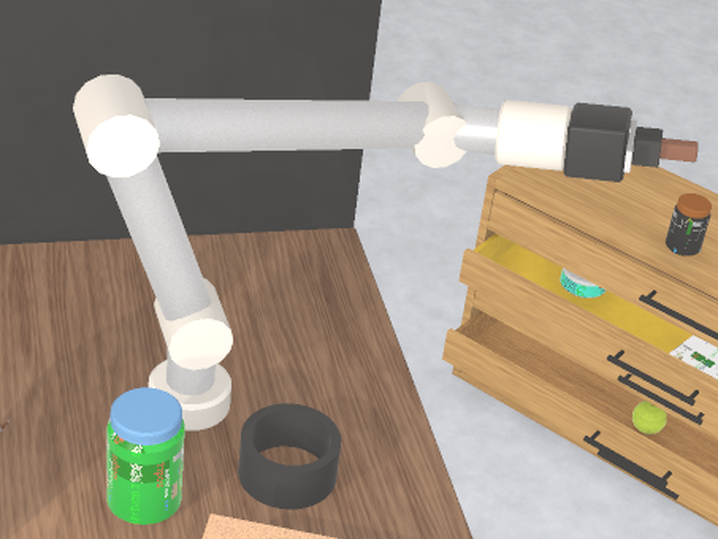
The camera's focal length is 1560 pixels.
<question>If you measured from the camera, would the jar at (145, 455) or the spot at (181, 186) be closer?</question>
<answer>Looks like the jar at (145, 455).</answer>
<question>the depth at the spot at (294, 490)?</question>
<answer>5 ft from the camera.</answer>
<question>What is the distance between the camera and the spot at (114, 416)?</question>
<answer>Close to 4 ft.</answer>
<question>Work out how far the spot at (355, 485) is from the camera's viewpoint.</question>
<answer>The spot at (355, 485) sits about 5 ft away.</answer>
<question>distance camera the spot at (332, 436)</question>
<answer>I'd estimate 5 ft.</answer>
